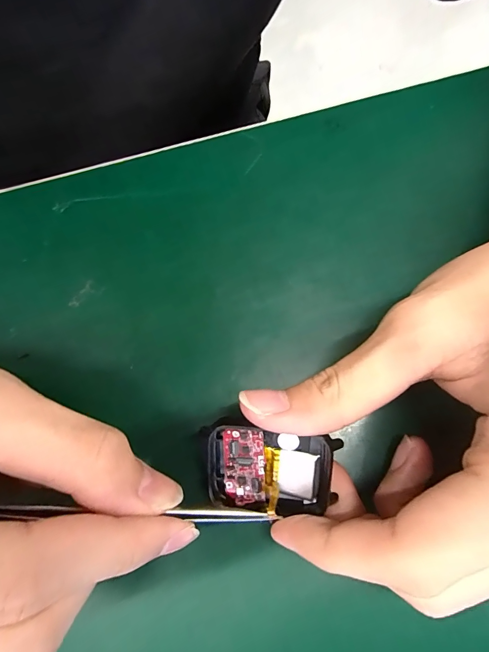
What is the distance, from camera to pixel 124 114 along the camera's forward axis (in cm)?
26.5

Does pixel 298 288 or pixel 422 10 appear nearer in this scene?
pixel 298 288

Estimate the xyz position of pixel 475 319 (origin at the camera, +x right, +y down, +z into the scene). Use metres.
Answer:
(0.069, -0.002, 0.106)

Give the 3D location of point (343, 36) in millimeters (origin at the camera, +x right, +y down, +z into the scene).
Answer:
(337, -985, 1203)

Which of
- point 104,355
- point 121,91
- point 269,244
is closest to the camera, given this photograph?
point 104,355

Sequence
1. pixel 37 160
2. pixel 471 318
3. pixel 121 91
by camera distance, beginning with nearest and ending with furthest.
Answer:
pixel 471 318 → pixel 121 91 → pixel 37 160

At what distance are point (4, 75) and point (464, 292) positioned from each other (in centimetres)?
29.2

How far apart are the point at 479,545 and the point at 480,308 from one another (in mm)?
63

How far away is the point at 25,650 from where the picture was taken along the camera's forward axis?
81 millimetres

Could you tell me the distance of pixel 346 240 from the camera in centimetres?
18.0

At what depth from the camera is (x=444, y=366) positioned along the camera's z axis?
0.107 meters

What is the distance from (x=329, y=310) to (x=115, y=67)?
22.1 cm

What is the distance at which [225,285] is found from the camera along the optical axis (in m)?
0.171

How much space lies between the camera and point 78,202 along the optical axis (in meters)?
0.185

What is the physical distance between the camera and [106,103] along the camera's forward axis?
257 millimetres

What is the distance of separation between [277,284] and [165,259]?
5.6 centimetres

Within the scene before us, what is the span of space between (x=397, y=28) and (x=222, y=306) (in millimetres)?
1544

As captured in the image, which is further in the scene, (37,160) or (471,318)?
(37,160)

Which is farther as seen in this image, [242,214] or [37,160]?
[37,160]

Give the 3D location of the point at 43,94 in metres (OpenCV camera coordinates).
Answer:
(-0.138, -0.160, 0.244)

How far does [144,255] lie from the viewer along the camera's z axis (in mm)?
173

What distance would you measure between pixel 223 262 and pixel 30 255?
0.097 m

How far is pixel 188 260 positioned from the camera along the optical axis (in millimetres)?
174
